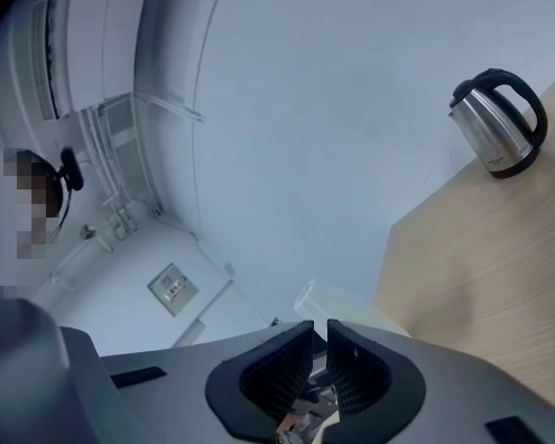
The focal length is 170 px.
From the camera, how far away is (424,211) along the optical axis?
1.454ft

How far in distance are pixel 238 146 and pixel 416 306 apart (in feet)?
3.428

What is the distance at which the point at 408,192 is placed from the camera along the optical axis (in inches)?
20.29

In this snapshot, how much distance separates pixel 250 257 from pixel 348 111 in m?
1.410

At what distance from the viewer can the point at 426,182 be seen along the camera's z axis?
0.454m

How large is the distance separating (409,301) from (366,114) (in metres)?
0.589

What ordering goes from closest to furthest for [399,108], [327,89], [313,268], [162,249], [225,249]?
[399,108]
[327,89]
[313,268]
[225,249]
[162,249]

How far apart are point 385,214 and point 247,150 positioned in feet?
2.526

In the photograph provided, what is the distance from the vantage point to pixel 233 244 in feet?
5.528

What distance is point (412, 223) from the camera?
47.5 centimetres

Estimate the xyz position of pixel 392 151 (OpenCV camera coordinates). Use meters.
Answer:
(0.389, -0.258, 0.489)

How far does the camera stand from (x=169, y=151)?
1497 millimetres

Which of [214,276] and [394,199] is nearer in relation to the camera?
[394,199]

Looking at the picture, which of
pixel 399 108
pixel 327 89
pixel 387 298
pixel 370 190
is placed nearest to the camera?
pixel 387 298

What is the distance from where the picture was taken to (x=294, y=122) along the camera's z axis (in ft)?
2.202

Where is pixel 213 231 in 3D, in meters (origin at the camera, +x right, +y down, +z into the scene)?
(-0.681, 0.093, 1.812)

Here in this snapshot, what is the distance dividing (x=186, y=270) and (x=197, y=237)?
45.9 centimetres

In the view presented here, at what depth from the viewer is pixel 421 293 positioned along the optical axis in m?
0.250

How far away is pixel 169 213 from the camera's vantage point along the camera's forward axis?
7.925ft

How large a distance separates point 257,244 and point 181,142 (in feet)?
3.413

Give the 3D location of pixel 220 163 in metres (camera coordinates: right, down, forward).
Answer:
(-0.384, -0.388, 1.118)

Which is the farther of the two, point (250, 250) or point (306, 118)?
point (250, 250)

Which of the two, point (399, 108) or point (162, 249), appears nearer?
point (399, 108)
